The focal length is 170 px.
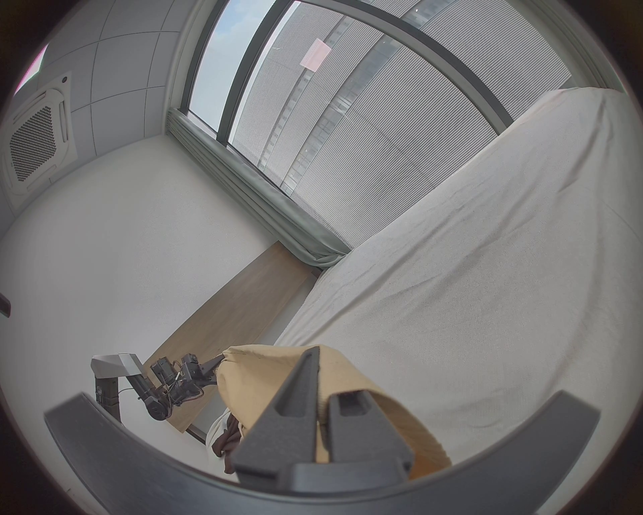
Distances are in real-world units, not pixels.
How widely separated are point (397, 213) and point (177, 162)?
6.892 ft

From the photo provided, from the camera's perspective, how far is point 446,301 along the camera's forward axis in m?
0.272

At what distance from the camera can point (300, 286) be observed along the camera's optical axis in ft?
4.411

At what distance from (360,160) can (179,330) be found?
149.7 cm

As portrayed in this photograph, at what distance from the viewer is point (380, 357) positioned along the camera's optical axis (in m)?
0.305

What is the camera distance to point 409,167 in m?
0.902

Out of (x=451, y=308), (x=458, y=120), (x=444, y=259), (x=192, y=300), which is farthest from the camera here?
(x=192, y=300)

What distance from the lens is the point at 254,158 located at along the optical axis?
1311 millimetres

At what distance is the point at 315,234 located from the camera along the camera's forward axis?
4.301ft

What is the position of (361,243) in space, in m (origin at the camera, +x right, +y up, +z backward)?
(0.309, 0.114, -1.324)

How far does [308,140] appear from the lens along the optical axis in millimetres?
1067

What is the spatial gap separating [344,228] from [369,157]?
1.778ft

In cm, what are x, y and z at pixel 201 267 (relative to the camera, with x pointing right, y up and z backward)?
(-82.1, -6.6, -103.8)

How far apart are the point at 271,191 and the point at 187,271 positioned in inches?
33.05

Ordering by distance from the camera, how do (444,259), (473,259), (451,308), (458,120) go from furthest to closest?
(458,120), (444,259), (473,259), (451,308)

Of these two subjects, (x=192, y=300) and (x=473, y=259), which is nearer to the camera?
(x=473, y=259)

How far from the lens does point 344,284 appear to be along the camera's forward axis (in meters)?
0.829

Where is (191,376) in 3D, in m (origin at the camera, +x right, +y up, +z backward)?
(-0.303, -0.275, -0.296)

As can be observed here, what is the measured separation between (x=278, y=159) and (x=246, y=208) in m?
0.490

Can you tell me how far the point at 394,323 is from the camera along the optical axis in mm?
350

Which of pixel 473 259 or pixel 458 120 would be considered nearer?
pixel 473 259

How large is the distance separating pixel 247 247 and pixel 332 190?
78.4cm
